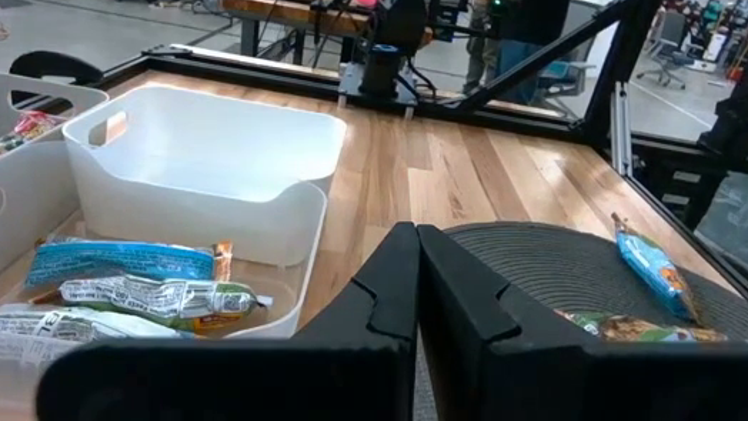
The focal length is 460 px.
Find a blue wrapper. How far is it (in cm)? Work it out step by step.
Position in the image: (70, 259)
Edge pixels: (32, 264), (213, 256)
Size in pixels = sqrt((213 - 32)^2 + (264 - 256)^2) = 181 px
Physical size: about 10.9 cm
Distance from the camera = focal length * physical size / size in pixels = 460 * 10.9 / 181 = 27.7 cm
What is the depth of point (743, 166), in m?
0.671
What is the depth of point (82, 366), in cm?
3.3
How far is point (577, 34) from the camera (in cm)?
63.3
